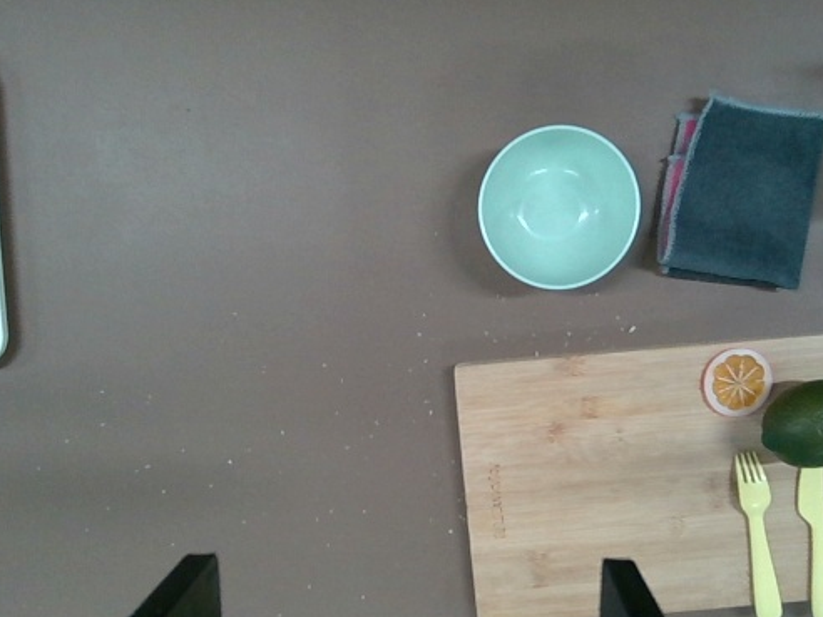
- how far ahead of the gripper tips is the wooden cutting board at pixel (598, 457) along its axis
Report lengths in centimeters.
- Only counting the approach direction, the wooden cutting board at pixel (598, 457) is forward of the fingertip plane by 37.4 cm.
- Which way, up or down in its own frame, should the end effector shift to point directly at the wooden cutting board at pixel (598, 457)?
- In the end effector's frame, the vertical direction toward the wooden cutting board at pixel (598, 457) is down.
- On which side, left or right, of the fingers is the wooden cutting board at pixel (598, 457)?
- The wooden cutting board at pixel (598, 457) lies to the gripper's right.
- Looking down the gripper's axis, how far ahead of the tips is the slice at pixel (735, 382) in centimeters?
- In the gripper's forward direction, the gap from the tips to the slice at pixel (735, 382) measures 36.5 cm.
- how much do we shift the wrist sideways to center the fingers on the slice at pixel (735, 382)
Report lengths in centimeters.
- Relative to the jaws, the side-to-side position of the slice at pixel (735, 382) is 24.1 cm to the right.
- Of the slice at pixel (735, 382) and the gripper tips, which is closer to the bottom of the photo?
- The gripper tips are closer to the bottom edge than the slice at pixel (735, 382).
